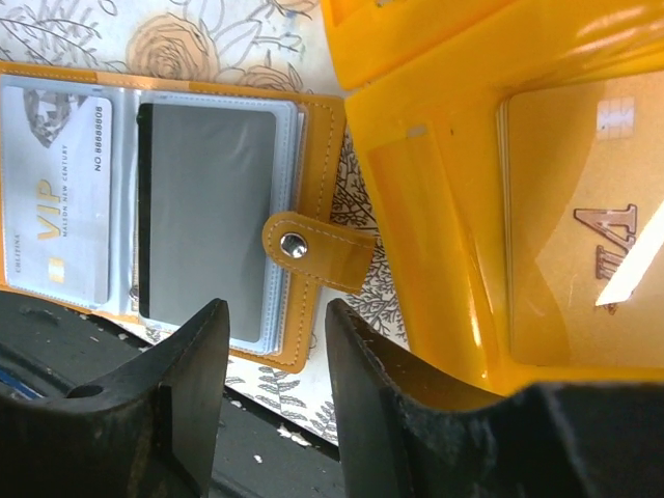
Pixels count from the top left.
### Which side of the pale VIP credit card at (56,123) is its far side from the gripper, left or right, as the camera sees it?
left

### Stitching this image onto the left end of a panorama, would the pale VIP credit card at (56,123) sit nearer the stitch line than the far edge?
no

